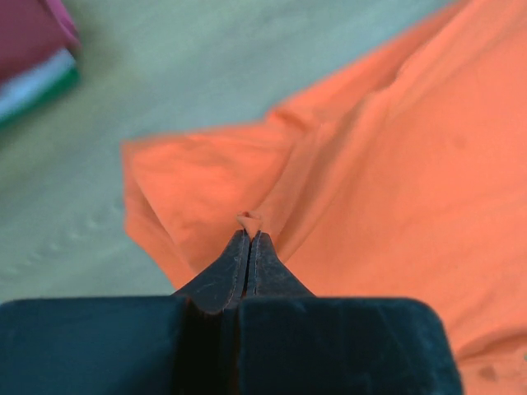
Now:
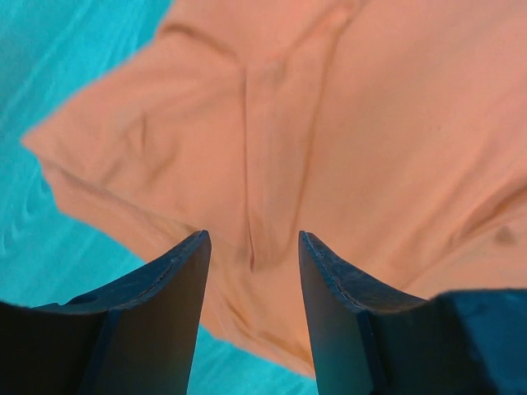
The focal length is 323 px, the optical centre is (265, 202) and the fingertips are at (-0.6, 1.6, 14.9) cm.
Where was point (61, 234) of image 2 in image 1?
[115, 250]
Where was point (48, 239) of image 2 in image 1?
[103, 250]
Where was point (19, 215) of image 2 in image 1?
[83, 221]
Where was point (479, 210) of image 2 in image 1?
[471, 344]
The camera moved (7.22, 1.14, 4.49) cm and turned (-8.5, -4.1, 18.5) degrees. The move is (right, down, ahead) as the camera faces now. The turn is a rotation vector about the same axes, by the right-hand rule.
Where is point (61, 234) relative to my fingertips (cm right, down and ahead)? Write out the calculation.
In image 1: (115, 250)
Lens distortion: small
Corrected for the turn = (115, 250) rotated by (8.5, 4.1, -18.5) degrees = (159, 241)
Disparity in x = 159 - 61 = 98 px
Pixels from centre = 159 - 265 = -106 px
Depth = (focal length · move right - pixels from centre · move ahead) / disparity = (323 · 7.22 - (-106) · 4.49) / 98 = (2332.06 - (-475.94)) / 98 = 2808 / 98 = 28.7 cm
Right of the camera ≈ -18.4 cm
Down from the camera ≈ 2.9 cm
From the fingertips = (right, down, depth) - fingertips = (-18.4, 2.9, 28.7) - (-0.6, 1.6, 14.9) = (-17.8, 1.3, 13.8) cm
Between the fingers? no
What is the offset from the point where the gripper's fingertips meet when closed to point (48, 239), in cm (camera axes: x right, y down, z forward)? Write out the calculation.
In image 1: (103, 250)
Lens distortion: small
Corrected for the turn = (103, 250) rotated by (8.5, 4.1, -18.5) degrees = (148, 244)
Disparity in x = 148 - 48 = 100 px
Pixels from centre = 148 - 265 = -117 px
Depth = (focal length · move right - pixels from centre · move ahead) / disparity = (323 · 7.22 - (-117) · 4.49) / 100 = (2332.06 - (-525.33)) / 100 = 2857.39 / 100 = 28.6 cm
Right of the camera ≈ -19.4 cm
Down from the camera ≈ 3.4 cm
From the fingertips = (right, down, depth) - fingertips = (-19.4, 3.4, 28.6) - (-0.6, 1.6, 14.9) = (-18.8, 1.8, 13.7) cm
Between the fingers? no
